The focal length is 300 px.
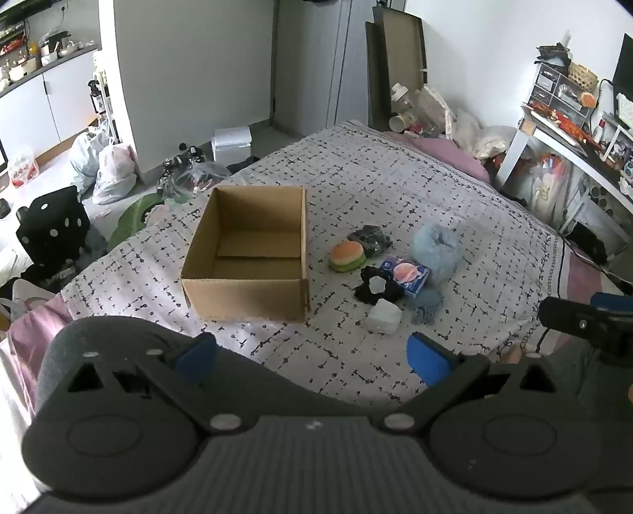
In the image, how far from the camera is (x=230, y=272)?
0.451 m

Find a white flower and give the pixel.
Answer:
(374, 285)

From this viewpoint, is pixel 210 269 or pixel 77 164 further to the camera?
pixel 77 164

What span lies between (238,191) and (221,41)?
1259mm

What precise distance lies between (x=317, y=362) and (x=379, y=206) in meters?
0.358

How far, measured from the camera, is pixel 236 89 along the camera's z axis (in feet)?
4.696

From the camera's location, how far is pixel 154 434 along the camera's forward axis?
0.157ft

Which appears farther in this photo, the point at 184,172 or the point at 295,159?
the point at 184,172

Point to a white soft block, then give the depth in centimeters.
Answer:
(383, 316), 38.4 centimeters

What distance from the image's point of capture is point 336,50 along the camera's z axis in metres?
1.216

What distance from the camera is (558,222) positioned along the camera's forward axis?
2.702 feet

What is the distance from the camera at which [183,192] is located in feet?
3.912

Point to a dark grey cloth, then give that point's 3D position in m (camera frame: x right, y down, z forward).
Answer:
[371,238], at (0.088, -0.030, 0.476)

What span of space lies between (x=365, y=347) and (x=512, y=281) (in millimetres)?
333

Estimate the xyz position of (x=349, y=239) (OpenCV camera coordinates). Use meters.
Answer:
(0.055, -0.030, 0.500)

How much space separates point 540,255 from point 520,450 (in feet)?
2.238

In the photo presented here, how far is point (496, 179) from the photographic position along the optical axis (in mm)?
841

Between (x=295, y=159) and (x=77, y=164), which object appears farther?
(x=77, y=164)

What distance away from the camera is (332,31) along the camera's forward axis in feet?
3.787

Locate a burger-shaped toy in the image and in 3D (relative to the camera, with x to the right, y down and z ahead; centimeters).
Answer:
(347, 257), at (4.7, 0.1, 45.3)

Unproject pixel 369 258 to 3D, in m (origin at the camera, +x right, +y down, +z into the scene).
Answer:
(0.087, 0.003, 0.487)

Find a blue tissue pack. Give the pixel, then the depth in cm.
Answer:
[406,276], 42.2 cm
